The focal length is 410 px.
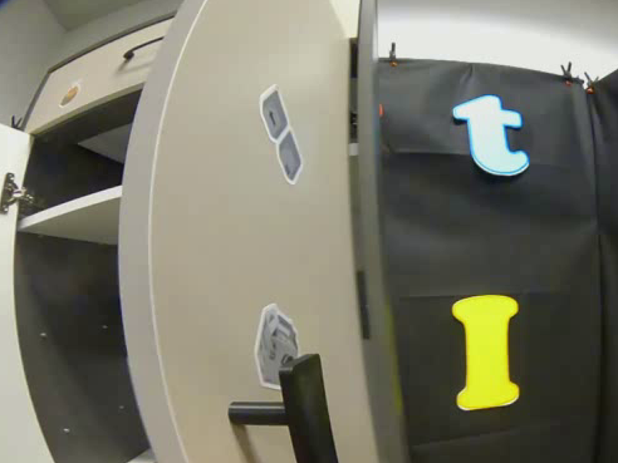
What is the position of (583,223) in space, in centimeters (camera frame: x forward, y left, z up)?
(90.2, -71.9, 5.4)

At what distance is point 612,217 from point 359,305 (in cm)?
89.8

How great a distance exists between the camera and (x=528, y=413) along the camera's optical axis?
0.808 metres

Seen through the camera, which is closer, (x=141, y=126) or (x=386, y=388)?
(x=141, y=126)

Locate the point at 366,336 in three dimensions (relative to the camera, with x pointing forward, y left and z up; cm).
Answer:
(33.6, -4.8, -10.3)

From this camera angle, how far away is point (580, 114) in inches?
38.98

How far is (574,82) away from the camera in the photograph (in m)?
1.040

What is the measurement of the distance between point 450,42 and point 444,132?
42.7 cm

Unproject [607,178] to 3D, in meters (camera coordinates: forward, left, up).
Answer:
(0.877, -0.779, 0.209)

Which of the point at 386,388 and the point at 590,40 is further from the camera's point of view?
the point at 590,40

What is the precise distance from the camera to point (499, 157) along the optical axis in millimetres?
963

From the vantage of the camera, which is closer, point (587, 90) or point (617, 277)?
point (617, 277)

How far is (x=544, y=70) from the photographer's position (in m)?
1.077

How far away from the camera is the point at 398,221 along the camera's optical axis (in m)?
0.956

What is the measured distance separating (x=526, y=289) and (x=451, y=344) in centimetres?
25.5

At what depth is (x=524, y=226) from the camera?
925 mm

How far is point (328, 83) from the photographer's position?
0.336 m

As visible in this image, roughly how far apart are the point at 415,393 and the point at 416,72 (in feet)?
3.280

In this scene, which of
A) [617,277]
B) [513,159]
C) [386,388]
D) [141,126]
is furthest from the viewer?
[513,159]

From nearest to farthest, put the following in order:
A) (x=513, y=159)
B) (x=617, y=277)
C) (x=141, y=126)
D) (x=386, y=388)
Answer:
(x=141, y=126)
(x=386, y=388)
(x=617, y=277)
(x=513, y=159)

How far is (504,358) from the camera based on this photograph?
854 mm

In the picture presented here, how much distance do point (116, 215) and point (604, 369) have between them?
3.793ft

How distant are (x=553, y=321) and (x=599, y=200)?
422 mm
